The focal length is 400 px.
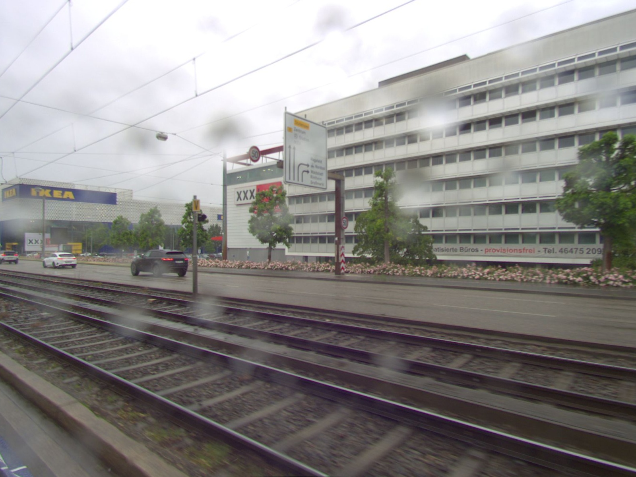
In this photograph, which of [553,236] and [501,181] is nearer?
[553,236]

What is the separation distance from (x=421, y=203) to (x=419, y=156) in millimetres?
6178

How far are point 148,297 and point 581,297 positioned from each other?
592 inches

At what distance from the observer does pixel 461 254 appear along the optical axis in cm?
5111

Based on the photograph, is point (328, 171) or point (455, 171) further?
point (455, 171)

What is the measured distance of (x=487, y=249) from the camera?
161 feet

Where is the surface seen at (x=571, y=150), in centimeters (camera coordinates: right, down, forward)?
(2710, -918, 4380)

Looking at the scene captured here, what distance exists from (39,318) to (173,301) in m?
3.48

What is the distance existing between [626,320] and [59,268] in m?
39.0

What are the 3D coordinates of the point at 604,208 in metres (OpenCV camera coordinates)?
(12.06, -1.24, 17.26)

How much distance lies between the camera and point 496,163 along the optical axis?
160 feet

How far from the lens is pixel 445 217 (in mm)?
52620

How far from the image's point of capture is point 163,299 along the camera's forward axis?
494 inches

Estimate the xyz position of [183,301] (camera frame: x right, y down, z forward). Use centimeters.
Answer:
(-447, 205, 1301)

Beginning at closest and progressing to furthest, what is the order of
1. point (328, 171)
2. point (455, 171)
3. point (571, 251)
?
1. point (328, 171)
2. point (571, 251)
3. point (455, 171)

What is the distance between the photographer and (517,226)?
47.1 metres

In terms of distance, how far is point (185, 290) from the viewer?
1652cm

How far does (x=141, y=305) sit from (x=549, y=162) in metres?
46.3

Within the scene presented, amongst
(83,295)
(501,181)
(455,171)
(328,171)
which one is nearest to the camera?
(83,295)

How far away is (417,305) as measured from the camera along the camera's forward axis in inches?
456

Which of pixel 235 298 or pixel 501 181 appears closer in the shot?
pixel 235 298

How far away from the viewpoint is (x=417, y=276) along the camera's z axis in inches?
886

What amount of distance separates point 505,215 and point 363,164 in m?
21.7
